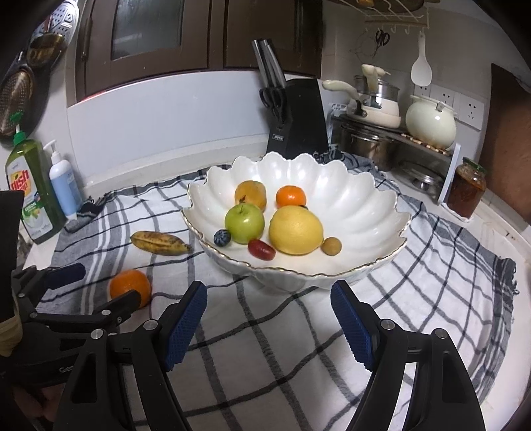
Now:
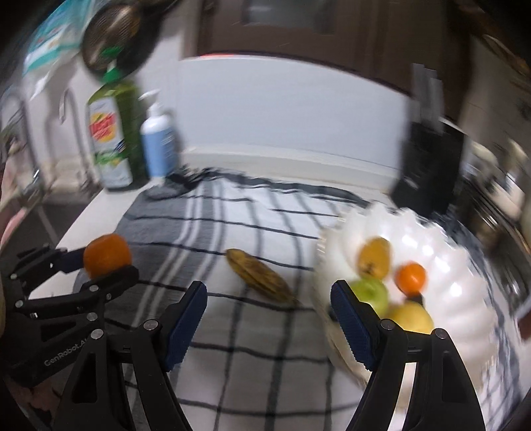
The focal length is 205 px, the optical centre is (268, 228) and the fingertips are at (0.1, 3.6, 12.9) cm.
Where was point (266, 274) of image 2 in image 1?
[160, 236]
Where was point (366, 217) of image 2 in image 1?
[230, 169]
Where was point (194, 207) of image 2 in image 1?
[104, 223]
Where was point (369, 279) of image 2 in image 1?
[238, 205]
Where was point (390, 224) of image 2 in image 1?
[256, 167]
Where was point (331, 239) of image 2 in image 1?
[203, 194]
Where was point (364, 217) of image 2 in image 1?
[229, 170]
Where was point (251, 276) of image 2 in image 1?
[150, 243]
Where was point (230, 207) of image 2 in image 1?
[130, 212]
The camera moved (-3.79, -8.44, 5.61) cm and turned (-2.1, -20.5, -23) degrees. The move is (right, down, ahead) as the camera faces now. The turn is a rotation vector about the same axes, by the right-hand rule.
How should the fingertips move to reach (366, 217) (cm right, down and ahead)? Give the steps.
Match in image 1: (230, 169)
Lens distortion: small
Without the rotation = (230, 169) rotated by (2.1, 20.5, 23) degrees = (331, 164)
Parallax in y = 164 - 217 = -53 px
Pixels from centre = 164 - 228 = -64 px
Depth = (focal length * move down - pixels from centre * move ahead) / parallax = (205 * (-8.44) - (-64) * 5.61) / (-53) = (-1730.2 - (-359.04)) / (-53) = -1371.16 / (-53) = 25.9 cm
Right of the camera: about 13.6 cm
Down from the camera: about -1.5 cm
From the fingertips = (right, down, depth) - fingertips = (13.6, -1.5, 25.9) - (0.1, 3.6, 12.9) = (13.5, -5.1, 13.0) cm
Between the fingers? no
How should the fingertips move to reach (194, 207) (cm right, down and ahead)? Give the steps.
Match in image 1: (104, 223)
Lens distortion: too large to triangulate
Depth: about 32.2 cm
Right of the camera: about -12.2 cm
Down from the camera: about -3.4 cm
From the fingertips = (right, down, depth) - fingertips = (-12.2, -3.4, 32.2) - (0.1, 3.6, 12.9) = (-12.3, -7.0, 19.3) cm
Between the fingers? no
